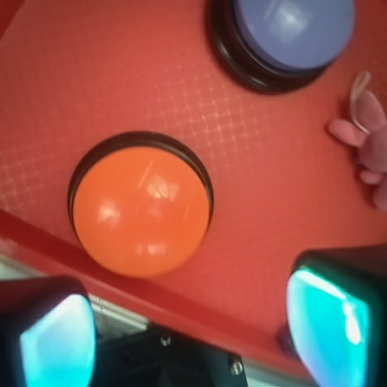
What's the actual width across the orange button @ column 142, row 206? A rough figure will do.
Somewhere near 7 cm.
